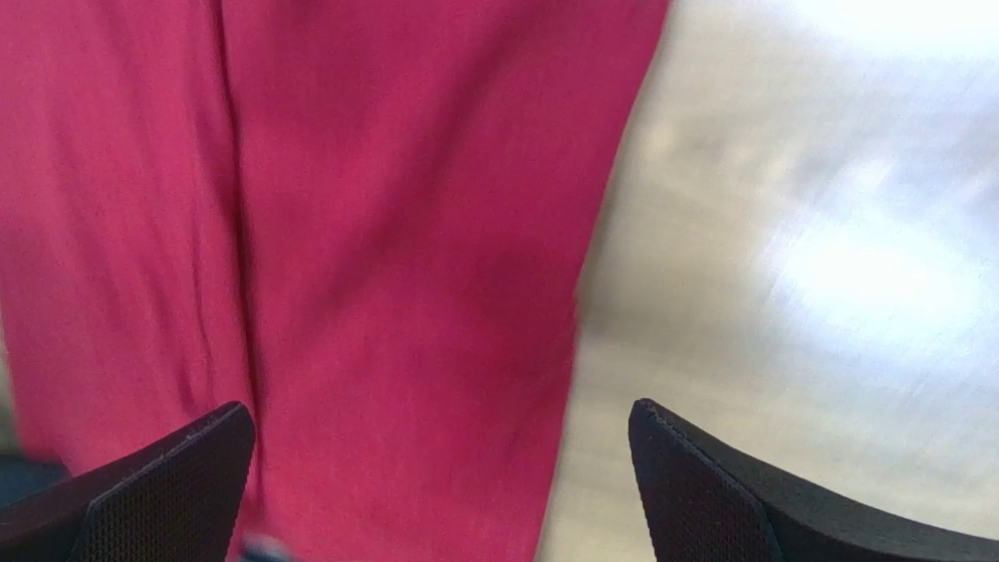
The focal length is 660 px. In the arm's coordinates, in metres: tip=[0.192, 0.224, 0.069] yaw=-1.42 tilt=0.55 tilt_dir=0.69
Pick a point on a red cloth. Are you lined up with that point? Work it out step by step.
Red cloth: pixel (292, 147)
Going straight down, the gripper lands at: (503, 327)
Gap right in the image ≈ -0.065 m
Gap up in the image ≈ 0.051 m
Image right, in the arm's axes = (cos(yaw), sin(yaw)) = (cos(-1.42), sin(-1.42)) = (0.150, -0.989)
Image up, in the arm's axes = (-sin(yaw), cos(yaw)) = (0.989, 0.150)
Move = gap right × image right + gap up × image up = -0.065 × (0.150, -0.989) + 0.051 × (0.989, 0.150) = (0.041, 0.072) m
Target = tip + move = (0.192, 0.224) + (0.041, 0.072) = (0.233, 0.296) m
Length of the move = √(0.041² + 0.072²) = 0.083 m
Lined up (within 0.02 m)? 0.083 ≥ 0.02, so no
